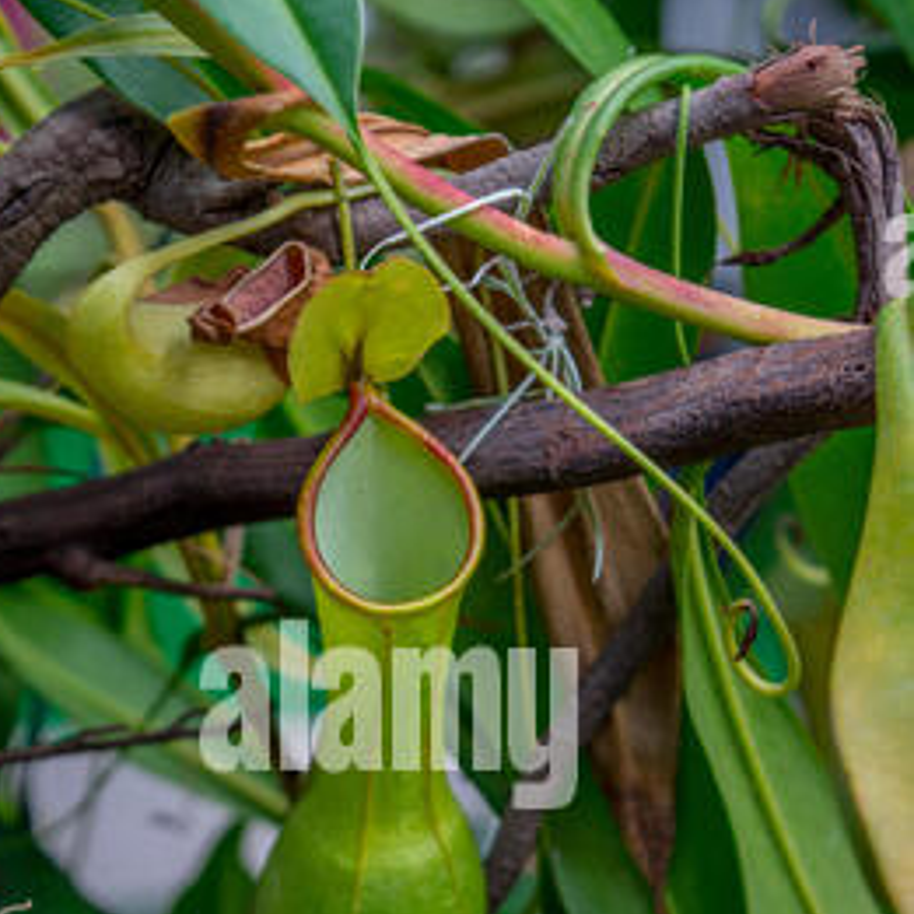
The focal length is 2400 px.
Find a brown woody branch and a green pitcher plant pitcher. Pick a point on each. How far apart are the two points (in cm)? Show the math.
Brown woody branch: at (639, 649), depth: about 54.0 cm
Green pitcher plant pitcher: at (390, 796), depth: about 48.8 cm
Gap across the image: about 6.5 cm
Depth gap = 54.0 - 48.8 = 5.2 cm
Total distance = sqrt(gap across the image^2 + depth gap^2) = sqrt(6.5^2 + 5.2^2) = 8.3 cm
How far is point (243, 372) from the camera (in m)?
0.477
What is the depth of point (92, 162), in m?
0.476
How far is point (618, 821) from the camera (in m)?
0.553
